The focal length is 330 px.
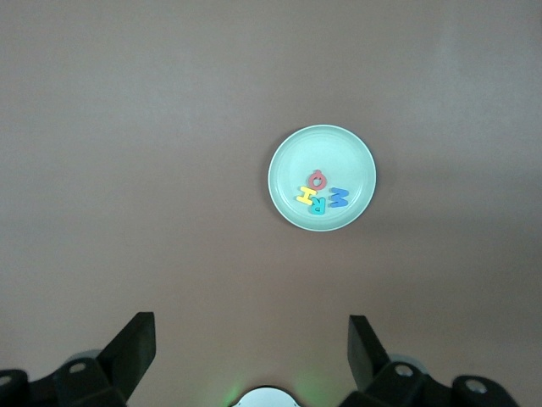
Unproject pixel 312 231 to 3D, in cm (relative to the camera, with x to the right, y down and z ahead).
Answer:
(7.9, 4.8, 65.8)

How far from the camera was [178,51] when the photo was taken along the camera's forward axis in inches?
23.06

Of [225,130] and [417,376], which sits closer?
[417,376]

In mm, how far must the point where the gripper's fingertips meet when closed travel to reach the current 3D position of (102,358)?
71

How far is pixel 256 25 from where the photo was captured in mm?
575

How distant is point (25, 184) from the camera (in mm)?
643

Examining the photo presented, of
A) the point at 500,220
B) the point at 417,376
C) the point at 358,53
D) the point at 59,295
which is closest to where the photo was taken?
the point at 417,376

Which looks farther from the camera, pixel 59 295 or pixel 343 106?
pixel 59 295

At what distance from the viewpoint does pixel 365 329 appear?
13.4cm

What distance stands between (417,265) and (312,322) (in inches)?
9.82

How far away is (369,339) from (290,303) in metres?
0.589

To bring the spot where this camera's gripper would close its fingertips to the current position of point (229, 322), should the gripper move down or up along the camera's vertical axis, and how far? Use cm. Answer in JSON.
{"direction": "down", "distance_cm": 18.6}

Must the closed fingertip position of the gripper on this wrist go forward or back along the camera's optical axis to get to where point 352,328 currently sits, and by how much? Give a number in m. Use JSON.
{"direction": "back", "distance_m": 0.022}

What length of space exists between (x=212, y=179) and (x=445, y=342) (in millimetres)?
608

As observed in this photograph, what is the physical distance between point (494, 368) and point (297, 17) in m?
0.839

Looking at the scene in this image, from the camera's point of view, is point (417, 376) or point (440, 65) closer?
point (417, 376)

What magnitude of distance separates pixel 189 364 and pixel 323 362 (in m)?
0.300

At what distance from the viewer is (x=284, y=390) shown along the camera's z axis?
741mm

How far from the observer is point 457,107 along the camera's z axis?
0.602 metres

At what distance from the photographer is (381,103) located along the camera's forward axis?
1.977 feet

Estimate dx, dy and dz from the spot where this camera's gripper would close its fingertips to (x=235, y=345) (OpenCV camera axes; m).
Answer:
(-0.073, 0.241, 0.554)

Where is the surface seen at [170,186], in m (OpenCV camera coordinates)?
(-0.201, -0.041, 0.641)

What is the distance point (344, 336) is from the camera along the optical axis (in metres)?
0.709

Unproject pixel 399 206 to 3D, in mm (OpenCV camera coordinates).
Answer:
(247, -1, 645)

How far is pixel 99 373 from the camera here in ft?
0.333

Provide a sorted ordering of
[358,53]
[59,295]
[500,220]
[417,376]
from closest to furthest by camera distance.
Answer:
1. [417,376]
2. [358,53]
3. [500,220]
4. [59,295]

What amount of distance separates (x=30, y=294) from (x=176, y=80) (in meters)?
0.548
